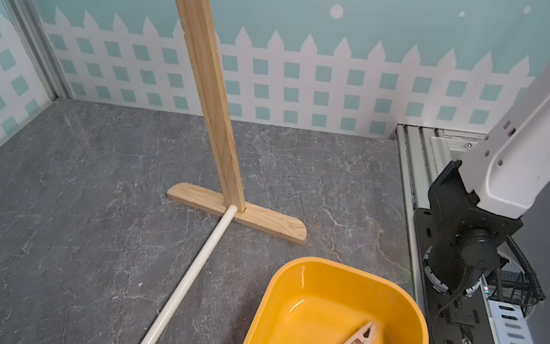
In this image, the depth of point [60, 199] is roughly 21 inches.
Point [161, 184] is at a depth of 22 inches.
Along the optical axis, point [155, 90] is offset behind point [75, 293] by 12 inches.
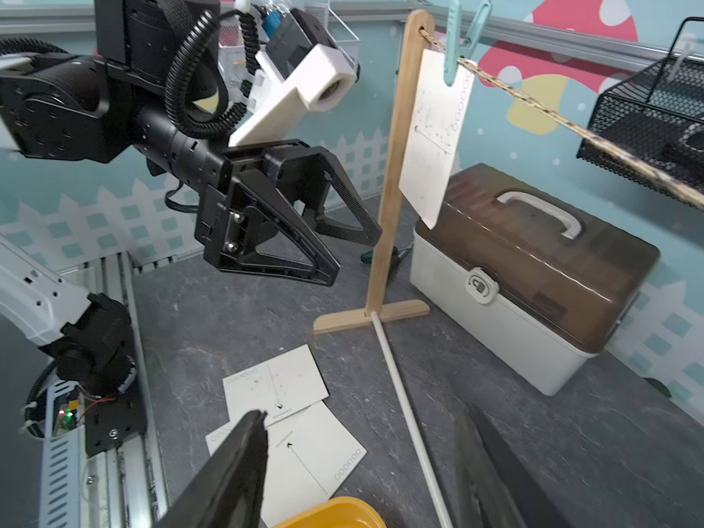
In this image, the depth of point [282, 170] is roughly 9 inches.
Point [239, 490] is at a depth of 3 inches.
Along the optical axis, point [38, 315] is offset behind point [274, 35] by 8 inches.
